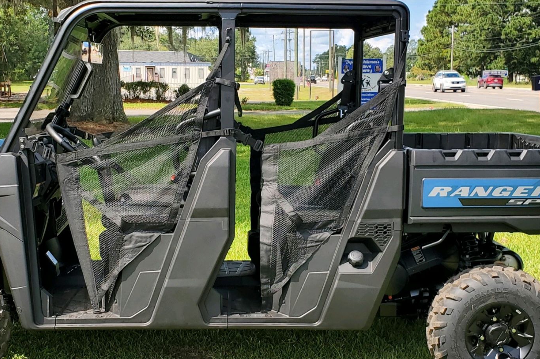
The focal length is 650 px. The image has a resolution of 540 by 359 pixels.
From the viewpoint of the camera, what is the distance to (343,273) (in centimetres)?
331

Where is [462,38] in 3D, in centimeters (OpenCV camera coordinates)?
(2262, -1664, 7765)

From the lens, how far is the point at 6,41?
189ft

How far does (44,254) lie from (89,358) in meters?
0.65

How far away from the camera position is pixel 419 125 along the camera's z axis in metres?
16.4

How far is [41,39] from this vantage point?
228 feet

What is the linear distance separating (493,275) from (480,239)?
1.80 feet

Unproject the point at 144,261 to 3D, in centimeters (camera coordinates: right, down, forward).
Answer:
(-64, 42, 324)

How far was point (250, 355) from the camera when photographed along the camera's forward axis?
378cm

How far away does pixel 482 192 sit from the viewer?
3337mm

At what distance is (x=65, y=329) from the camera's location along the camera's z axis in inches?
130

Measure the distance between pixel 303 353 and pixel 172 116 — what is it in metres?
1.65

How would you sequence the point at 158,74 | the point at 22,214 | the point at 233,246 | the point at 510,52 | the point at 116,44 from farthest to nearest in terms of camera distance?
1. the point at 510,52
2. the point at 158,74
3. the point at 116,44
4. the point at 233,246
5. the point at 22,214

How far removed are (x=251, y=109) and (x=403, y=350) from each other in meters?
12.3

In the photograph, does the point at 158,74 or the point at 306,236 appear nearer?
the point at 306,236

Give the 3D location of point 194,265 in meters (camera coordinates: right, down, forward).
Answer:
(-0.38, 0.43, 3.22)

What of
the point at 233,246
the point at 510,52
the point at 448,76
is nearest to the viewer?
the point at 233,246

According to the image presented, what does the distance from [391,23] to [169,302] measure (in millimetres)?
1933

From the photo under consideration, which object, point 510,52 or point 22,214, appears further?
point 510,52

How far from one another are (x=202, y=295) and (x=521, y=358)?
1.69 m

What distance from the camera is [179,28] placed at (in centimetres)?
465

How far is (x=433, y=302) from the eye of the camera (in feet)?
11.5
